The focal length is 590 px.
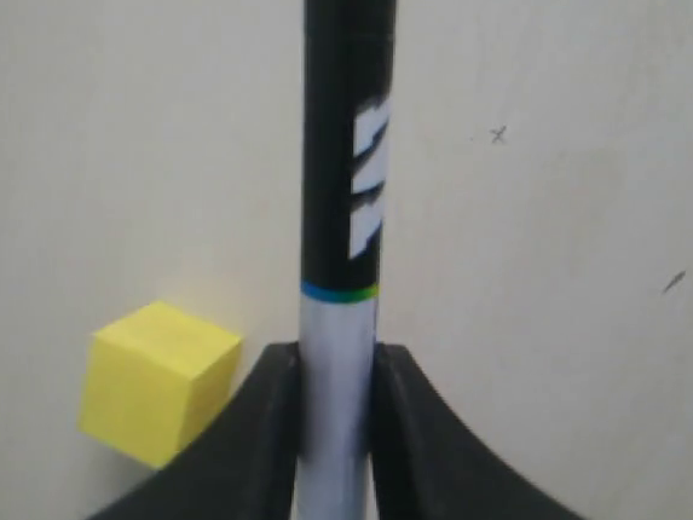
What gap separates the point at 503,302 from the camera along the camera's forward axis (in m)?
0.307

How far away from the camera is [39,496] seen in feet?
1.422

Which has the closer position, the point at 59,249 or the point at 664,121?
the point at 664,121

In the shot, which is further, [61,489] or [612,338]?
[61,489]

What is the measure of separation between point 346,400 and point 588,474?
10.01 inches

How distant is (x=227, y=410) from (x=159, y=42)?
287mm

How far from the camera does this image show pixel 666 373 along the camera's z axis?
0.963ft

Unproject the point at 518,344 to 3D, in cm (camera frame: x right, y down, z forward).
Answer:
(8.8, 4.3, 31.0)

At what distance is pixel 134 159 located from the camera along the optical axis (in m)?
0.346

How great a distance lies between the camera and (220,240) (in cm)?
34.3

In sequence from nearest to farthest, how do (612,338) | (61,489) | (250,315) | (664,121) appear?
(664,121) → (612,338) → (250,315) → (61,489)

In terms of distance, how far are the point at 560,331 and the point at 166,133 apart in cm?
23.8

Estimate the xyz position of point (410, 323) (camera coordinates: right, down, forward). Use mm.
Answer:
(34, 34, 323)

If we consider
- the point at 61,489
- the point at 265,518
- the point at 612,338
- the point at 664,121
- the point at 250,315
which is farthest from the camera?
the point at 61,489

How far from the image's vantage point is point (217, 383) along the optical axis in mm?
341

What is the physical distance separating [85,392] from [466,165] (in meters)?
0.236

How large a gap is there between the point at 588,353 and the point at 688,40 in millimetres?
150

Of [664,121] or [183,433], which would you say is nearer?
[664,121]

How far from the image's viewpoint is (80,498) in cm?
42.2

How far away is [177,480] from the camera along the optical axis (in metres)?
0.072

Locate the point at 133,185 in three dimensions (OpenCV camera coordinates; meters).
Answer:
(-0.126, -0.044, 0.351)

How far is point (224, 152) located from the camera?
12.96 inches

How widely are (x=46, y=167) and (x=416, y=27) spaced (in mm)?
240
